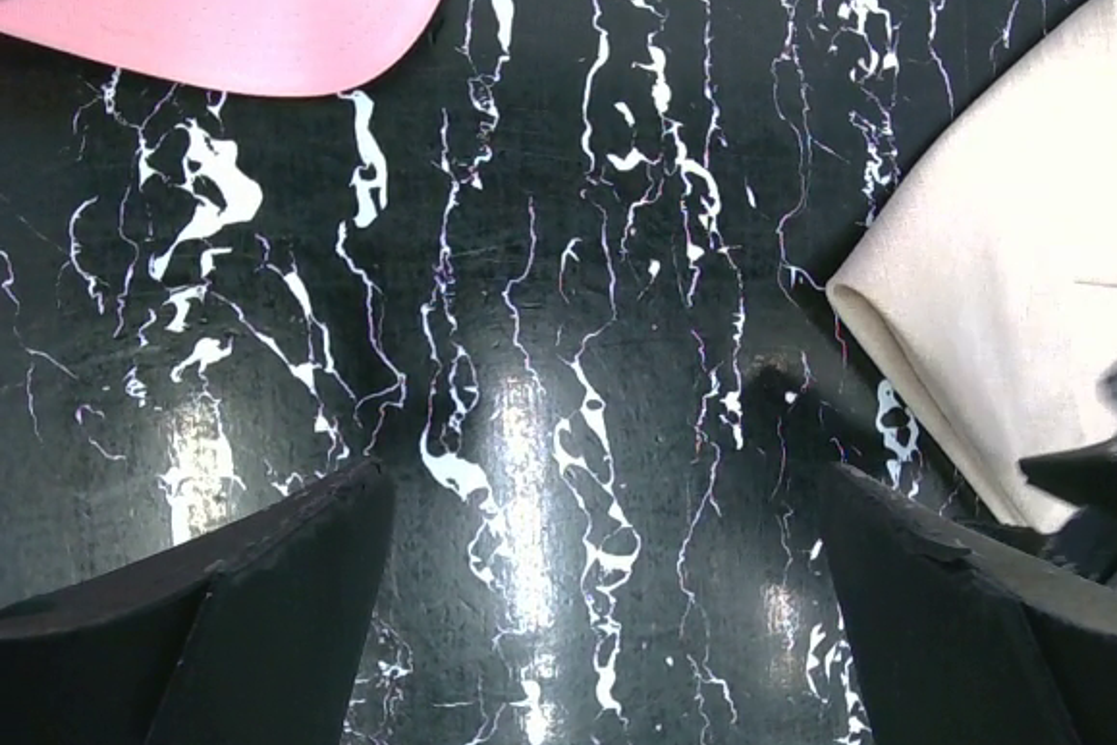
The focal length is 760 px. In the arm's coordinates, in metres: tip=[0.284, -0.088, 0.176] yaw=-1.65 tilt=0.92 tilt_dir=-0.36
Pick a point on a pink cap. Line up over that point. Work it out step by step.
Pink cap: at (259, 0)
Spot straight below the gripper: (473, 424)
Error right in the picture ≈ -0.079 m
Error up in the picture ≈ 0.145 m
Picture right, in the arm's axes = (cos(yaw), sin(yaw)) = (cos(-1.65), sin(-1.65)) = (-0.079, -0.997)
Picture up, in the arm's axes = (-sin(yaw), cos(yaw)) = (0.997, -0.079)
Move = error right × picture right + error up × picture up = -0.079 × (-0.079, -0.997) + 0.145 × (0.997, -0.079) = (0.151, 0.067) m
Goal = tip + move = (0.284, -0.088) + (0.151, 0.067) = (0.435, -0.021) m
Length of the move = √(0.151² + 0.067²) = 0.165 m
Lined up before the move (within 0.02 m)? 0.165 ≥ 0.02, so no
